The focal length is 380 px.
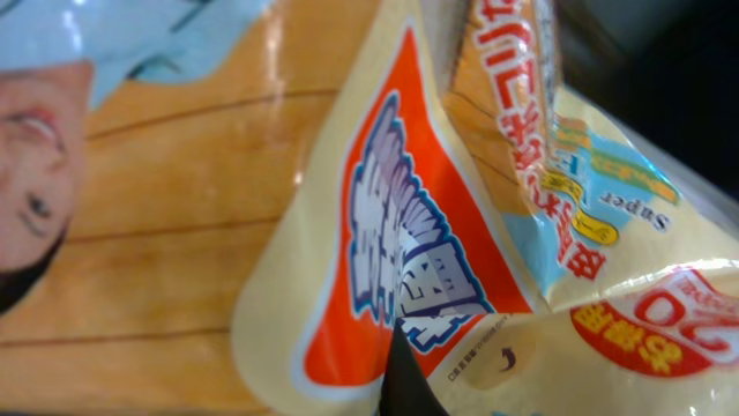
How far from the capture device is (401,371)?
7.0 centimetres

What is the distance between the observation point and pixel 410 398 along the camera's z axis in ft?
0.20
